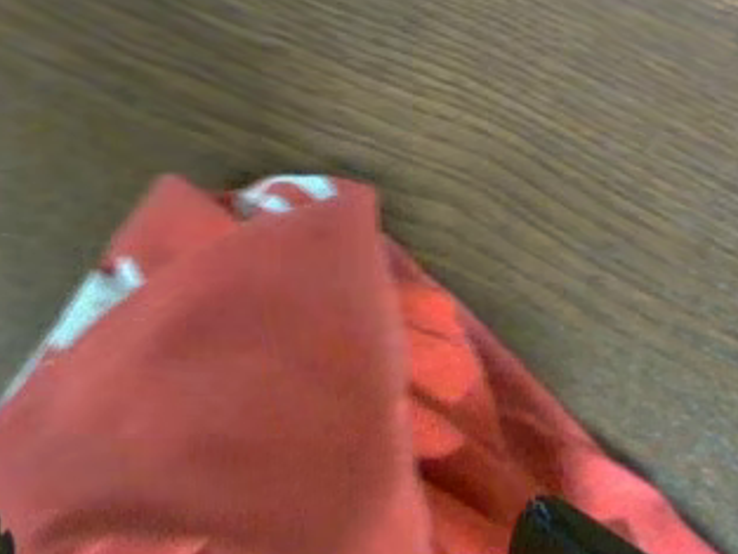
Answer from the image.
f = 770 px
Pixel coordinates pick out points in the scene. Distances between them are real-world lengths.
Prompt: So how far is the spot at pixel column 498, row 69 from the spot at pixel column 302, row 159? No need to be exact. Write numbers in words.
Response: Seven centimetres.

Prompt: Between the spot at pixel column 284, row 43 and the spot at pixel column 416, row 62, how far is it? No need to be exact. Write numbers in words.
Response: Four centimetres.

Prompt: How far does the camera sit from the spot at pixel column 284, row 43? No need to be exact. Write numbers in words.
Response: Twenty-four centimetres.

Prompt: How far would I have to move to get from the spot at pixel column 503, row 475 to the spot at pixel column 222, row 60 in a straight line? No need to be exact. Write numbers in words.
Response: Fifteen centimetres.

